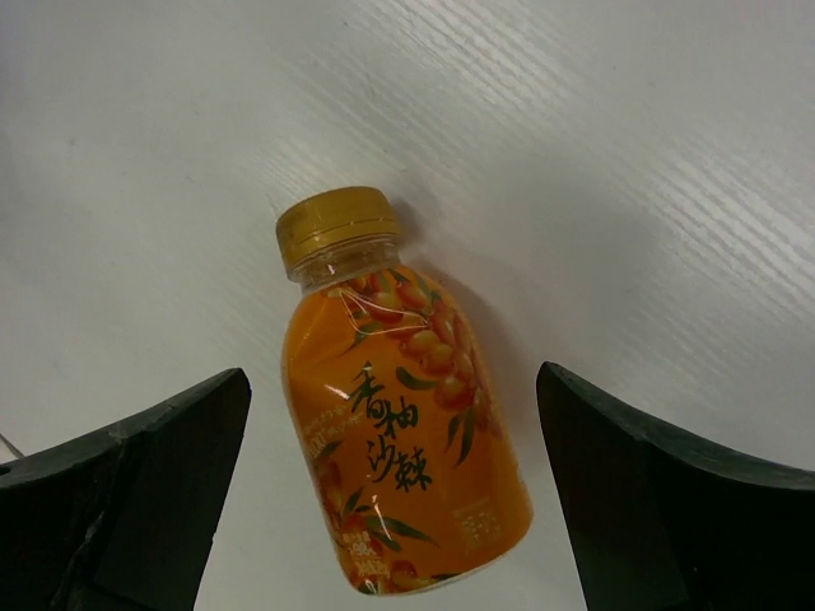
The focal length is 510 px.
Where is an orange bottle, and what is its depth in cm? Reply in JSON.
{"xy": [401, 434], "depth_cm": 12.8}
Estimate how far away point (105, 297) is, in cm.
23.8
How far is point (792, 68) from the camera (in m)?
0.136
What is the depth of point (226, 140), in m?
0.195
